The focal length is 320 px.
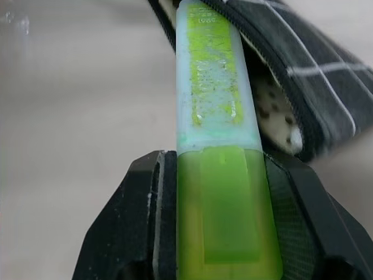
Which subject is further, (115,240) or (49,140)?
(49,140)

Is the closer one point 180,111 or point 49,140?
point 180,111

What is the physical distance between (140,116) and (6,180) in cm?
9.9

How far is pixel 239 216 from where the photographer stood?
76 millimetres

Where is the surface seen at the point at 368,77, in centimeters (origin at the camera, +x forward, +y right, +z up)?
(18.4, 10.5, 3.6)

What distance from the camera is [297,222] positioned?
68 millimetres

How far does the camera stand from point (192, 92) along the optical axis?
4.03 inches

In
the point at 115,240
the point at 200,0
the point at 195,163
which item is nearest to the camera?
the point at 115,240

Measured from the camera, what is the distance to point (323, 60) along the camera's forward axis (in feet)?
0.483

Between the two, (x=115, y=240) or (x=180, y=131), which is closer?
(x=115, y=240)

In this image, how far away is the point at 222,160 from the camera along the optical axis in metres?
0.085

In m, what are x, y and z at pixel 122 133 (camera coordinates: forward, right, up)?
(0.216, -0.044, 0.004)

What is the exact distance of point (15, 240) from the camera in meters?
0.195

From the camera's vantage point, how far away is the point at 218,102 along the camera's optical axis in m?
0.100

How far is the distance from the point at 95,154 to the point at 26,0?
171 mm

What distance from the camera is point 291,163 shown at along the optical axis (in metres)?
0.084

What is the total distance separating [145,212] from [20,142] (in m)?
0.189

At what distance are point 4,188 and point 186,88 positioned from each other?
0.166 meters

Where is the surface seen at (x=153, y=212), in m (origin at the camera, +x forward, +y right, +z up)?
(0.067, -0.007, -0.015)

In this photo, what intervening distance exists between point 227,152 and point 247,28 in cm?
6.4

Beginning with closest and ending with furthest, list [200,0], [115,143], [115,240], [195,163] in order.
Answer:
[115,240] < [195,163] < [200,0] < [115,143]

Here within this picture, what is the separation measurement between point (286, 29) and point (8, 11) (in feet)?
0.818

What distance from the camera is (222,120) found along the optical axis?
3.73 inches
